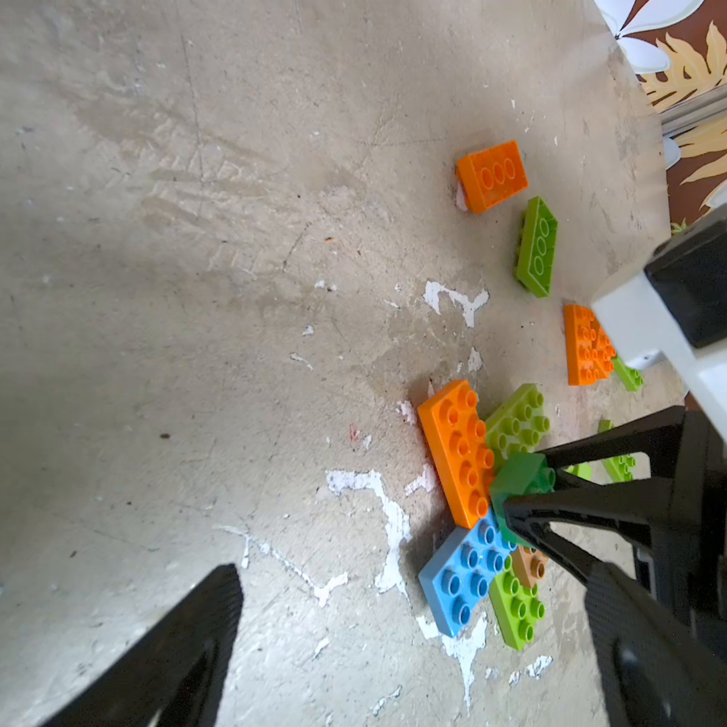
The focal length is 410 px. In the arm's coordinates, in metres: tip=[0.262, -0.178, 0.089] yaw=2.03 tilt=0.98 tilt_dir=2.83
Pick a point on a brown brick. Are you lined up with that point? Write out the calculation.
Brown brick: at (529, 566)
Where the gripper would land if lowered straight down: (265, 531)
Offset right in the picture ≈ 0.154 m
Offset up in the picture ≈ -0.040 m
Picture right, in the arm's axes = (cos(yaw), sin(yaw)) = (cos(2.03), sin(2.03)) = (-0.443, 0.896)
Picture up, in the arm's axes = (-sin(yaw), cos(yaw)) = (-0.896, -0.443)
Move = offset right * picture right + offset up * picture up = 0.154 * (-0.443, 0.896) + (-0.040) * (-0.896, -0.443) = (-0.032, 0.156) m
Target = tip + move = (0.262, -0.178) + (-0.032, 0.156) = (0.230, -0.022) m
Distance to move = sqrt((-0.032)^2 + 0.156^2) = 0.159 m
Lined up (within 0.02 m)? 0.159 >= 0.02, so no
